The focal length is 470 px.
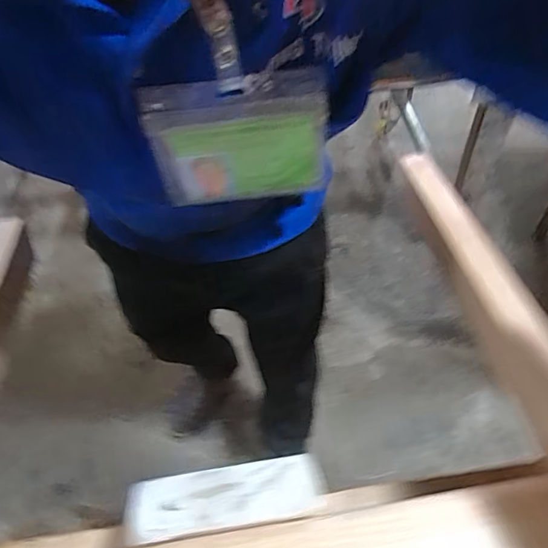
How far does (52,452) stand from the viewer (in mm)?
1236

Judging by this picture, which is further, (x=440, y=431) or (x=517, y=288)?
(x=440, y=431)

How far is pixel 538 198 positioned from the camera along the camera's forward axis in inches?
66.72

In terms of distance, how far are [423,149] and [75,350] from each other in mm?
1264

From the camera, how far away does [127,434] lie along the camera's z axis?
1340 mm

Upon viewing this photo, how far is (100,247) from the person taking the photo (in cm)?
67.6

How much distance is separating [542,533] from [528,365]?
11.0 centimetres

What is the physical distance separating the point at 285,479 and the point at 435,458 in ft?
3.355

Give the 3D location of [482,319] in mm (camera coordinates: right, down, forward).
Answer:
(174, 38, 394)

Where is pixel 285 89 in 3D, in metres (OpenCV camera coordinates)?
(0.006, -0.100, 0.257)

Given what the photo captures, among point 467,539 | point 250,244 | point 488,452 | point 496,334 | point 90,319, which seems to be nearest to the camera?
point 467,539

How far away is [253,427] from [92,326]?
0.619m

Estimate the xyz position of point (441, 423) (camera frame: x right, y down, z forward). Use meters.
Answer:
(0.437, 0.388, 1.231)

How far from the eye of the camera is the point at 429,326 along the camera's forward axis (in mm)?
1407

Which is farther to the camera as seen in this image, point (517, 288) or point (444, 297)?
point (444, 297)

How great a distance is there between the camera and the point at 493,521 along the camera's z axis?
11.52 inches

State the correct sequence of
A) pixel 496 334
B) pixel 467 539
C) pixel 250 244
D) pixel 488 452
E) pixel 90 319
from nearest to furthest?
pixel 467 539, pixel 496 334, pixel 250 244, pixel 488 452, pixel 90 319

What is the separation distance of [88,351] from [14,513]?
465mm

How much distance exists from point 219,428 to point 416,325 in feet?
2.124

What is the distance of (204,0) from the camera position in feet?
0.690

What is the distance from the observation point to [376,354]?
4.477 ft

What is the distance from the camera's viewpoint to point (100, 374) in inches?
55.50
